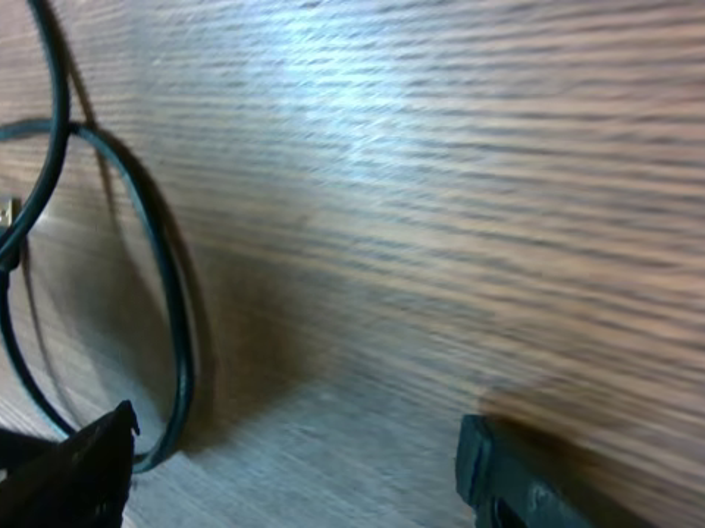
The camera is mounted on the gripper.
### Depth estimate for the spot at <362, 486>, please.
about 120 millimetres

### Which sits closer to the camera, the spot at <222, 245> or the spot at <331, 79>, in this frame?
the spot at <331, 79>

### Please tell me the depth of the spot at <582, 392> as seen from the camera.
about 90 millimetres

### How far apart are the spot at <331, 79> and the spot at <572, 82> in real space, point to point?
about 48 millimetres

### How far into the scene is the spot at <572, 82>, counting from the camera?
about 82 millimetres

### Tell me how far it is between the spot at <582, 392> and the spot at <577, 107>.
about 50 millimetres

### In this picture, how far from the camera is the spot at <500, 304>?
about 95 millimetres

